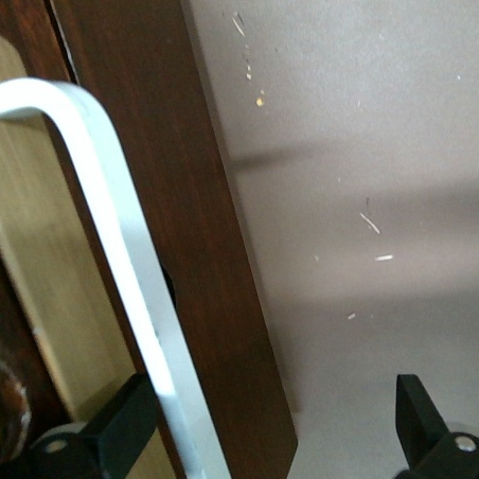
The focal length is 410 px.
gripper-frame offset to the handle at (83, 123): left by 49 mm, up by 95 mm and back by 45 mm
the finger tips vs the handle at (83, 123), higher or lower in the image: lower
